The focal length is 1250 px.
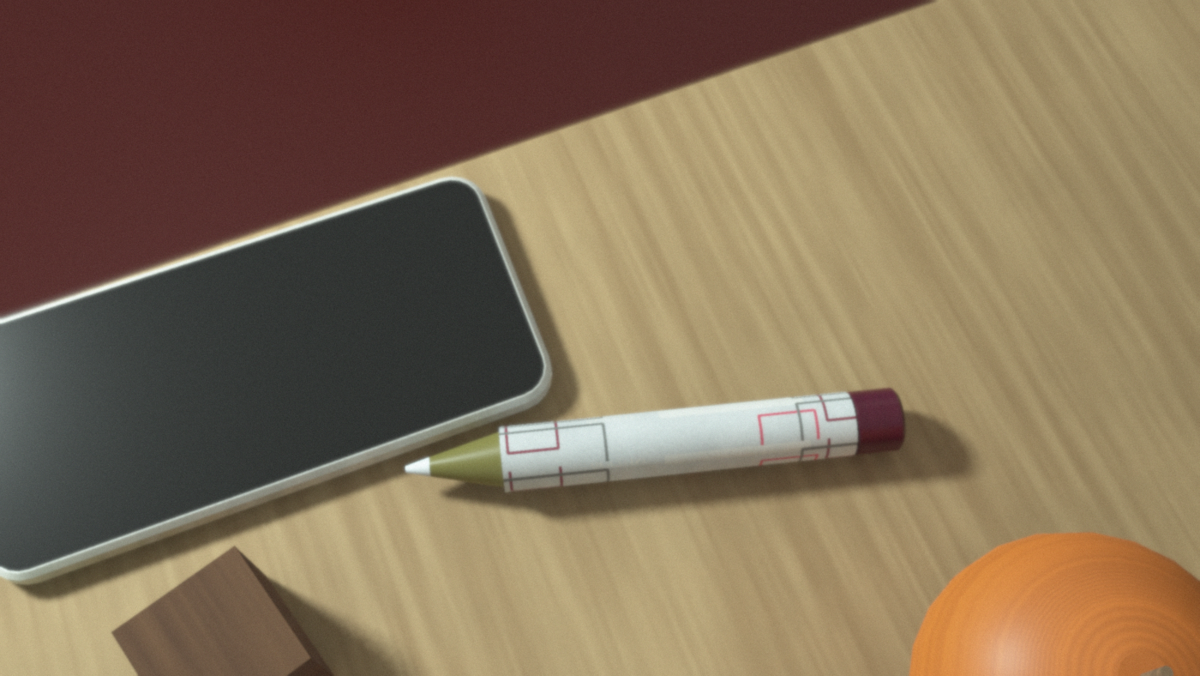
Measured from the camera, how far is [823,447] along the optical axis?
0.330 m

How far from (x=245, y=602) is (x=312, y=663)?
2.1 cm

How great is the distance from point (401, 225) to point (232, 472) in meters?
0.084

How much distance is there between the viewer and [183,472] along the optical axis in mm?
330

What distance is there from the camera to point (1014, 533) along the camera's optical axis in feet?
1.100

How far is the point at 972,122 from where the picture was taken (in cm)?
38.6

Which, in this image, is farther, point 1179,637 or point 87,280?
point 87,280

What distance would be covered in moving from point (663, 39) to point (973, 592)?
1197mm

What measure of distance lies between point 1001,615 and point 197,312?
0.223m

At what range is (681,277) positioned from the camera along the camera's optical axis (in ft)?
1.193

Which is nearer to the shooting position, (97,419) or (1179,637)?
(1179,637)

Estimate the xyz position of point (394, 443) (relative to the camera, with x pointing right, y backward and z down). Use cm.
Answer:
(-5.5, -33.4, 2.8)

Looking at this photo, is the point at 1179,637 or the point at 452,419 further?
the point at 452,419

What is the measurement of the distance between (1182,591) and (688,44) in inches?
47.38

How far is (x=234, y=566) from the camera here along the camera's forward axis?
0.969ft

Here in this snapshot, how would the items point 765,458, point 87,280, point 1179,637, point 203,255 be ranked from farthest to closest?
point 87,280 > point 203,255 > point 765,458 > point 1179,637

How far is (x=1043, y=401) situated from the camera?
0.350 m

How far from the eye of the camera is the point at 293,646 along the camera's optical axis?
0.288m

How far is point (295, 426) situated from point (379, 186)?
3.350ft

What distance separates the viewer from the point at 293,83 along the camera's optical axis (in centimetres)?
137.7

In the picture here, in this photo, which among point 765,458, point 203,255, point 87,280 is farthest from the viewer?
point 87,280

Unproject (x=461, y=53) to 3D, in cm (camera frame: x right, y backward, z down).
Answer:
(-15.4, -139.6, -31.7)

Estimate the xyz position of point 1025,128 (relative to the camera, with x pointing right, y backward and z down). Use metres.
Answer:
(0.131, -0.385, -0.065)
